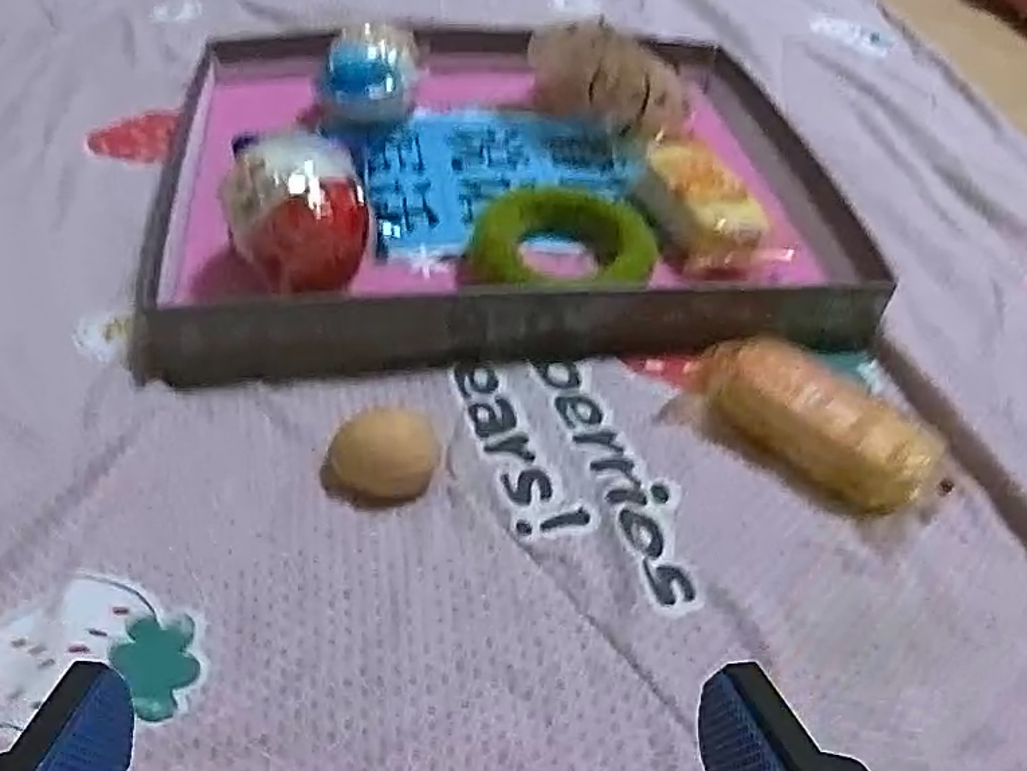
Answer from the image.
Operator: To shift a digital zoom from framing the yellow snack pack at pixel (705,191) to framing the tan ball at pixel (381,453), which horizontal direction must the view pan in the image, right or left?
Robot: left
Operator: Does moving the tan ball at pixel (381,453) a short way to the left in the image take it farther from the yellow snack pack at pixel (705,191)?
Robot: yes
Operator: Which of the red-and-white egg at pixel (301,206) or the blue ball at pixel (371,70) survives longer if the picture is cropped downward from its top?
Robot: the red-and-white egg
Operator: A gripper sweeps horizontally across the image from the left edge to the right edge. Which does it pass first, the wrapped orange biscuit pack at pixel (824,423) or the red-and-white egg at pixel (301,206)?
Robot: the red-and-white egg
